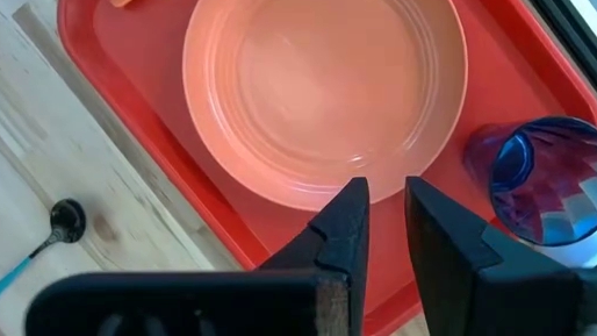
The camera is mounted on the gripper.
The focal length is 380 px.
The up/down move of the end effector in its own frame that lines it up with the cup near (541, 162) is 0.098 meters down.
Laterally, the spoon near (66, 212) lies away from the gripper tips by 0.287 meters left.
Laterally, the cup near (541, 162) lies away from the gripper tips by 0.163 meters right.
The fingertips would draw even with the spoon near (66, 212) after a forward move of 0.211 meters.
